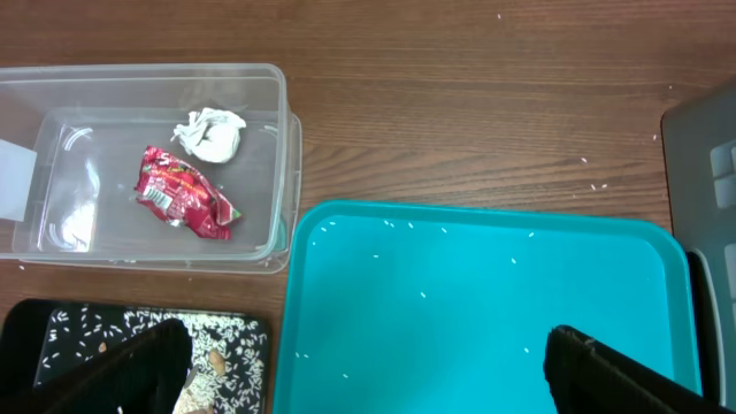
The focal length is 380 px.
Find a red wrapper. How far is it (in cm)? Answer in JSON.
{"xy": [184, 193], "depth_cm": 40.9}
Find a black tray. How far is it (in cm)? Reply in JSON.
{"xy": [69, 334], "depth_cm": 40.2}
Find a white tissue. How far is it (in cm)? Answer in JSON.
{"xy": [213, 132], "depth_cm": 41.3}
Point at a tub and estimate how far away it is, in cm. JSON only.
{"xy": [282, 138], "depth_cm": 33.6}
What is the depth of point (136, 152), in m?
0.45
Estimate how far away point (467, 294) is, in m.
0.40
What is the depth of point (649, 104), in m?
0.44
